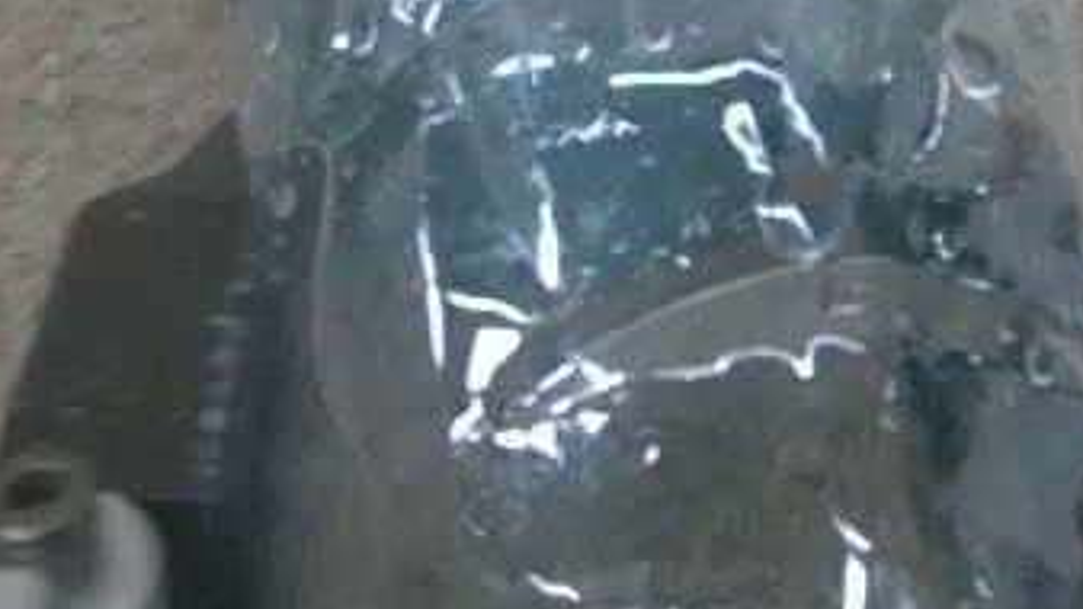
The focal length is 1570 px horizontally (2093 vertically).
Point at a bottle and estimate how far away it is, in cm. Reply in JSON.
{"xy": [668, 52], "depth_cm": 9.2}
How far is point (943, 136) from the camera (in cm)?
9.2
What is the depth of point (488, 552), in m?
0.090
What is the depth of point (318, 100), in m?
0.104
